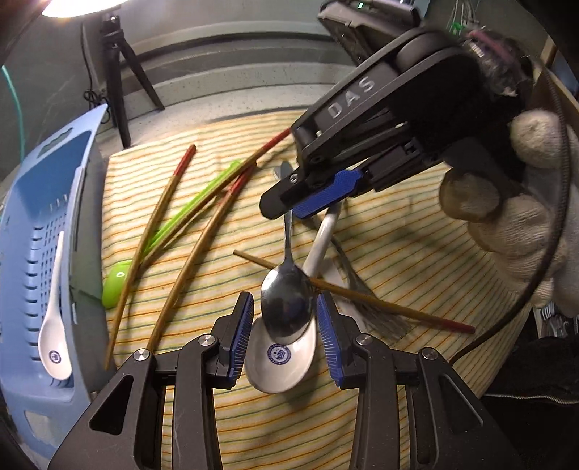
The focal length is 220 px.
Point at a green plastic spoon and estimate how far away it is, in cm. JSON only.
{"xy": [113, 284], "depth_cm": 13.1}
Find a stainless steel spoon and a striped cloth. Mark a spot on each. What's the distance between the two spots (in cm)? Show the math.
Stainless steel spoon: at (288, 304), depth ~ 12.3 cm
Striped cloth: at (419, 258), depth ~ 17.4 cm
Gap across the image ~ 12.0 cm
Depth gap = 17.4 - 12.3 = 5.1 cm
Total distance = sqrt(gap across the image**2 + depth gap**2) = sqrt(12.0**2 + 5.1**2) = 13.0 cm
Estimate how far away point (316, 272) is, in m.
0.150
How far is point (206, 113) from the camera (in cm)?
29.7
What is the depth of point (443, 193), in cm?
8.9
